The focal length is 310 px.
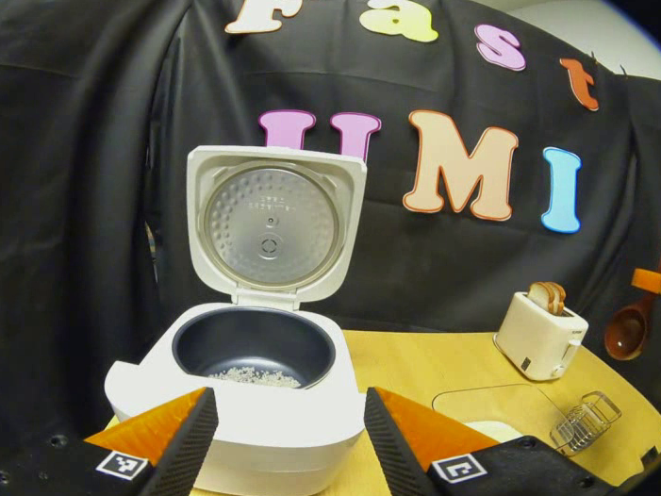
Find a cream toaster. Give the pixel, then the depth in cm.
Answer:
(541,334), 48.0 cm

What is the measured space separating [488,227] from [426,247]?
0.192 meters

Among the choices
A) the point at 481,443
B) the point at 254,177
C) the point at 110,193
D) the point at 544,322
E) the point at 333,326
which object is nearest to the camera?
the point at 481,443

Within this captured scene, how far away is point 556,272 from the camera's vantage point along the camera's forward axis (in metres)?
0.718

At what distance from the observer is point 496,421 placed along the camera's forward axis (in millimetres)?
348

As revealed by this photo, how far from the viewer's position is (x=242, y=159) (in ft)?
1.145

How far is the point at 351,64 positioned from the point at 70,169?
71.0 cm

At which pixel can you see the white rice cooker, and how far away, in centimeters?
(268, 428), 16.7 centimeters

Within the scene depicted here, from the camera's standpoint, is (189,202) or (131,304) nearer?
(189,202)

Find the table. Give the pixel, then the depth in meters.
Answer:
(419, 362), 0.577 meters

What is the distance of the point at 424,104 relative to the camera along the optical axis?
0.666 meters

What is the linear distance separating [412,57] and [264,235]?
0.688 m

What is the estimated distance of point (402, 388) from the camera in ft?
1.592

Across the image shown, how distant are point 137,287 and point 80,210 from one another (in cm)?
28.9

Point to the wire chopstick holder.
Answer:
(584, 423)

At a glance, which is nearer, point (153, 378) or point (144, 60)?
point (153, 378)

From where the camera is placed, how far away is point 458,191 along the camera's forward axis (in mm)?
710

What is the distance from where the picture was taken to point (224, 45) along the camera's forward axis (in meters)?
0.649

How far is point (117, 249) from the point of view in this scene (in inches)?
22.78

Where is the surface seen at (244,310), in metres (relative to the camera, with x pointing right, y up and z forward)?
(-0.123, -0.102, 0.412)

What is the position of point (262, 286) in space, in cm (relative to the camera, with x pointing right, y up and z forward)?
(-9.9, -6.3, 43.0)
